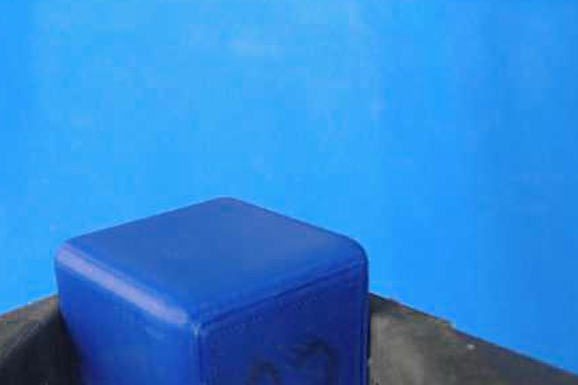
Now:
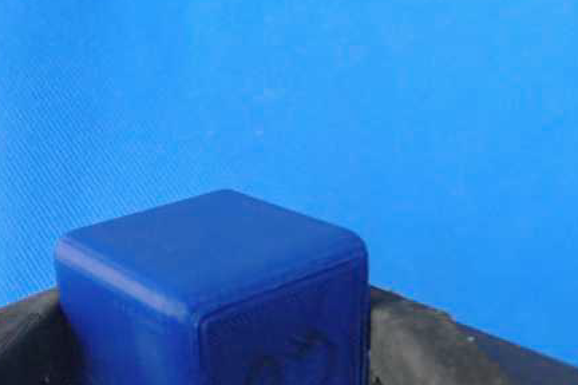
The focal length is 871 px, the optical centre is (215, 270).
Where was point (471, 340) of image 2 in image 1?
on the gripper
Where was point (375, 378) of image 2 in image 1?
on the gripper
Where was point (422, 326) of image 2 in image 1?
on the gripper
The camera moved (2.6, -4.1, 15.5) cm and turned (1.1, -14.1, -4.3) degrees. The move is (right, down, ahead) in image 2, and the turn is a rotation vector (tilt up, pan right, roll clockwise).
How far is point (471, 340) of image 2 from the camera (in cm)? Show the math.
Same point in image 1: it moves with the camera, so can't triangulate
Depth ≈ 11.6 cm
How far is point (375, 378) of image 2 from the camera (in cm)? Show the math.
Same point in image 1: it moves with the camera, so can't triangulate
Depth ≈ 13.0 cm
